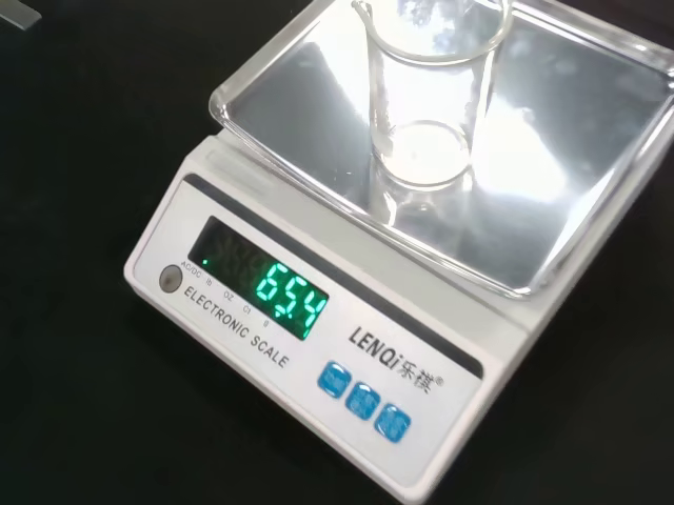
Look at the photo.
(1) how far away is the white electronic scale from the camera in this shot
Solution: 28.7 centimetres
